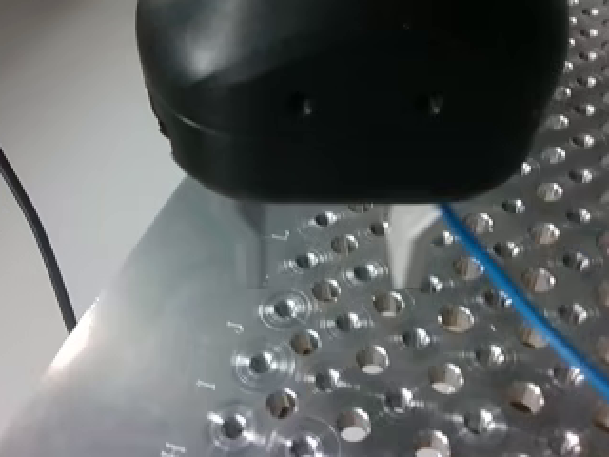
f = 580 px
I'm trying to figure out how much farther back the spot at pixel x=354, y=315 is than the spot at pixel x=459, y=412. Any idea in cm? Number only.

2.4

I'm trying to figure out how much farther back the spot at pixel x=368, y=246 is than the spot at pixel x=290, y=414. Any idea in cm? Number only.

3.7

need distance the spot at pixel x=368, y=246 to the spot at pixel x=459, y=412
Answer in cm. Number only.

6.2

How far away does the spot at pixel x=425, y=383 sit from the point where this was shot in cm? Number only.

15.8

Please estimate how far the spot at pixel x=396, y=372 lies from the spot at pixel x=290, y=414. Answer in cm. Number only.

3.2

